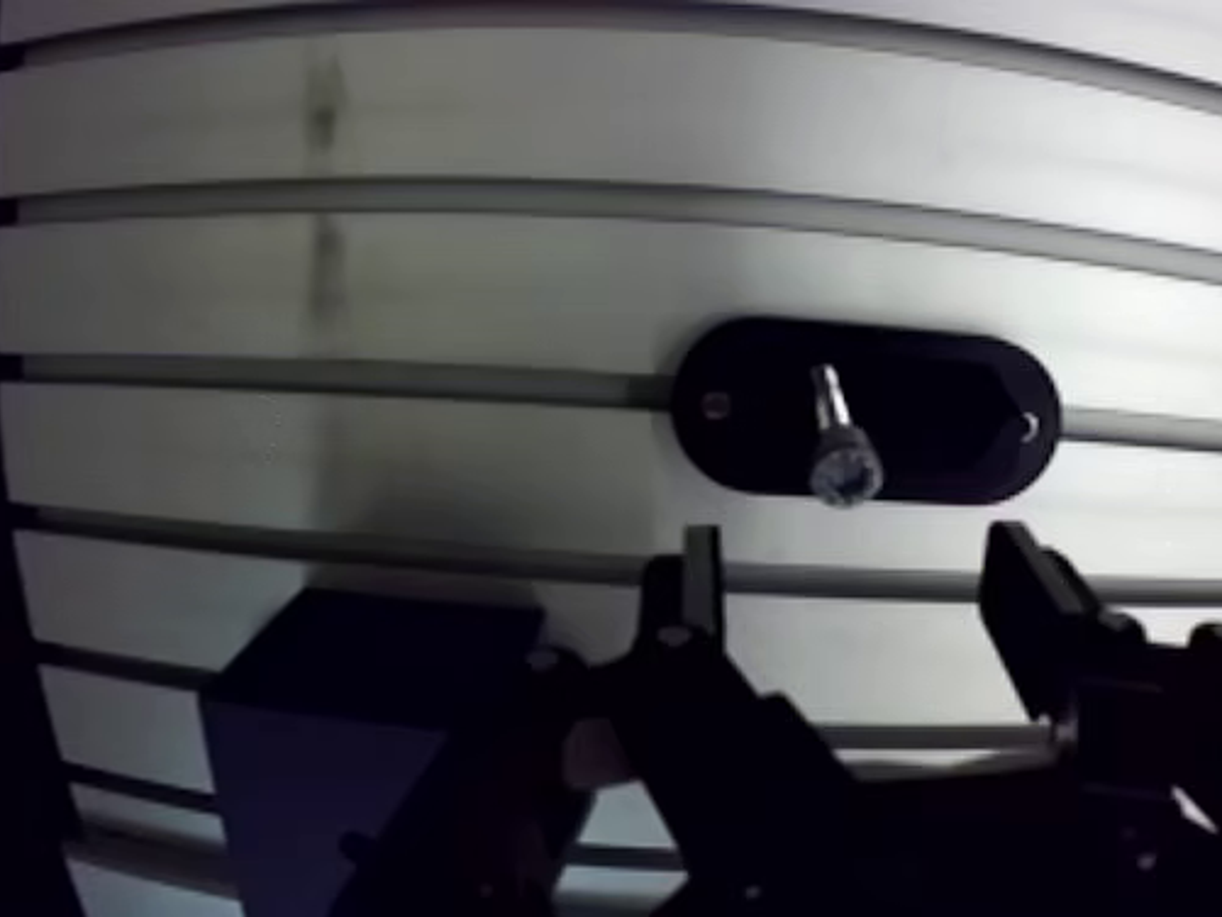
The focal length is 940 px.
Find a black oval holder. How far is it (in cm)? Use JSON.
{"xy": [962, 415], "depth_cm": 23.8}
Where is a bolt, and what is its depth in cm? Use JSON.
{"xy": [840, 440], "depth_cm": 19.8}
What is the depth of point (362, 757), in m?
0.194
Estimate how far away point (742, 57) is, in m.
0.224
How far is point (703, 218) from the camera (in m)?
0.240
